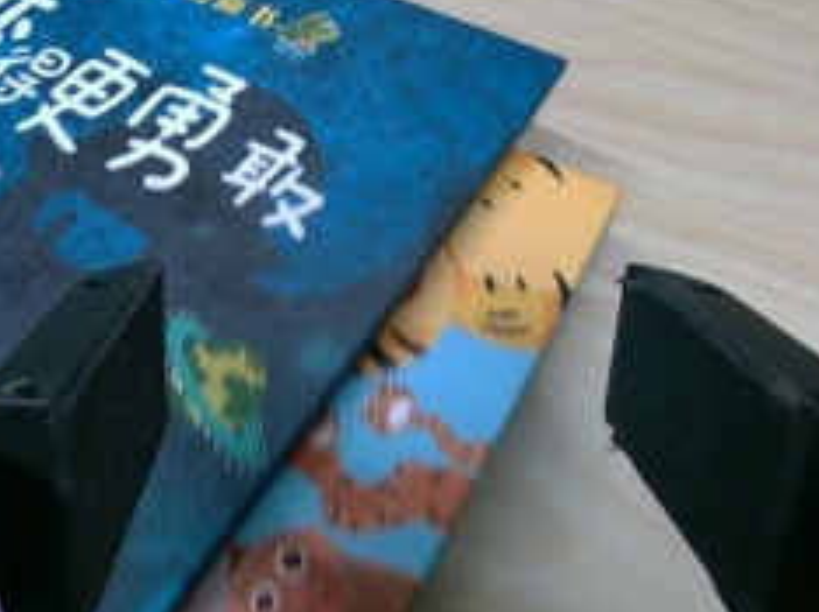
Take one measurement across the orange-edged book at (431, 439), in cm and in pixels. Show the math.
Real size ~ 2.7 cm
Opposite edges: (341, 388), (481, 467)
Size in pixels = sqrt((481 - 341)**2 + (467 - 388)**2) = 161 px
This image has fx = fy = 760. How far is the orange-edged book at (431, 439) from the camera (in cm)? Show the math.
Depth = focal length * real size / size in pixels = 760 * 2.7 / 161 = 12.7 cm
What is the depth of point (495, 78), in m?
0.167
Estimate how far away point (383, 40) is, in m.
0.176
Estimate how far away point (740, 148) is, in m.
0.191
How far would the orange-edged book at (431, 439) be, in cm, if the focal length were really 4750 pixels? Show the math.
Depth = focal length * real size / size in pixels = 4750 * 2.7 / 161 = 79.7 cm
